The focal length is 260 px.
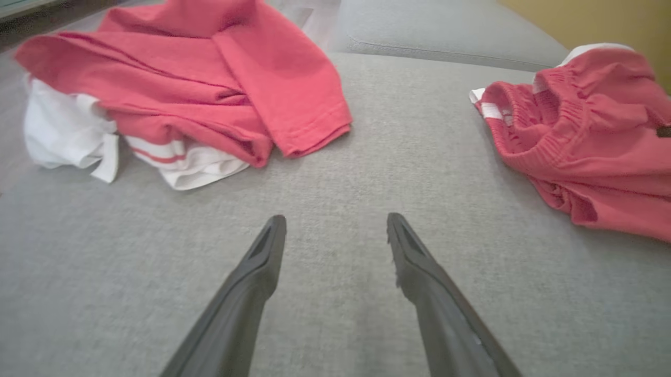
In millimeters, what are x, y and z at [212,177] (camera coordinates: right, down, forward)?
(-83, -15, 174)

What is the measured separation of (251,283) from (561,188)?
19.5 cm

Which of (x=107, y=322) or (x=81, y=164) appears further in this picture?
(x=81, y=164)

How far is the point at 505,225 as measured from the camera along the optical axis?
0.16 meters

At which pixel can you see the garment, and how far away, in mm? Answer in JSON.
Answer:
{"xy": [587, 152], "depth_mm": 154}

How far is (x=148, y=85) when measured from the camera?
0.17m

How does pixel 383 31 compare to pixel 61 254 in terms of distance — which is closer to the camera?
pixel 61 254

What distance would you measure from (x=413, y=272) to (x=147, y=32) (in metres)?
0.27

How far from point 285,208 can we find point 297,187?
18 millimetres

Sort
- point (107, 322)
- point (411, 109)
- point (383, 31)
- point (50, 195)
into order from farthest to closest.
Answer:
point (383, 31) > point (411, 109) > point (50, 195) > point (107, 322)

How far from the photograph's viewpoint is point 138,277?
0.436 ft

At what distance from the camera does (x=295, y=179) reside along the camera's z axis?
176mm

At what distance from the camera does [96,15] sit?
1595 mm

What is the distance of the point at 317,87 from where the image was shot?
0.665 feet

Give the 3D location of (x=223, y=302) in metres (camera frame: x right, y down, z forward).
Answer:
(-0.029, 0.027, 0.066)

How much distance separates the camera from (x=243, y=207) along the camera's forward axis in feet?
0.53

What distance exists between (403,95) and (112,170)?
0.832ft

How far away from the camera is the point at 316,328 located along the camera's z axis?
123mm
